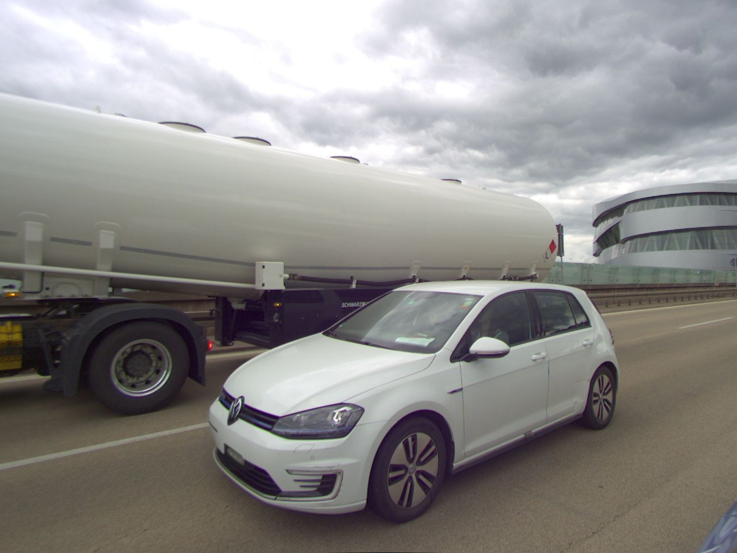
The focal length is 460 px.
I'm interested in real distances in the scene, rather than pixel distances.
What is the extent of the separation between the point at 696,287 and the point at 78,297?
32429 millimetres

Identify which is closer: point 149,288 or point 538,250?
point 149,288

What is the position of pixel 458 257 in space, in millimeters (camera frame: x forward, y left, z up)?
(8351, -1665, 332)

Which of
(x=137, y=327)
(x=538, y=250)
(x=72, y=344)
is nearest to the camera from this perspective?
(x=137, y=327)

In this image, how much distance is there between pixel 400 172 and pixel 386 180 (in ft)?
2.14

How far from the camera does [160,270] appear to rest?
225 inches

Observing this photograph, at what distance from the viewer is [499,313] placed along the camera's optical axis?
4.20m

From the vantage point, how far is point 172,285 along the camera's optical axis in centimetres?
602

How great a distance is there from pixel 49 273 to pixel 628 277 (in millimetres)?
26019

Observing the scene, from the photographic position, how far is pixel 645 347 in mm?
9367

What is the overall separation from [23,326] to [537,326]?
527 centimetres

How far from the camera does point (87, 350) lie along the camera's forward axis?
5.47 meters

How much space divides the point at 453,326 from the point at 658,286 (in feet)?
91.7

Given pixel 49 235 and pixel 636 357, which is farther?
pixel 636 357

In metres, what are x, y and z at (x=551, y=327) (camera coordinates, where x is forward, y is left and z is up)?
(4.78, -1.95, -0.52)

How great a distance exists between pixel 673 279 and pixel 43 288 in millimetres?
33008

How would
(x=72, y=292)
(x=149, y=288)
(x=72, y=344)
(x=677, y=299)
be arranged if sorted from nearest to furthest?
1. (x=72, y=292)
2. (x=72, y=344)
3. (x=149, y=288)
4. (x=677, y=299)

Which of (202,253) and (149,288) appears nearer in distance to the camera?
(202,253)

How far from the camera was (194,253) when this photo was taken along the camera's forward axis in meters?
5.65

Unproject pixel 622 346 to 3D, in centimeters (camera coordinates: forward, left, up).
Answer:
(937, -532, -141)

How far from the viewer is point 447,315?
193 inches

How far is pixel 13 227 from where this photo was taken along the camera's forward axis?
4655 millimetres

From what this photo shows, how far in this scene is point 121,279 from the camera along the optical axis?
568 centimetres
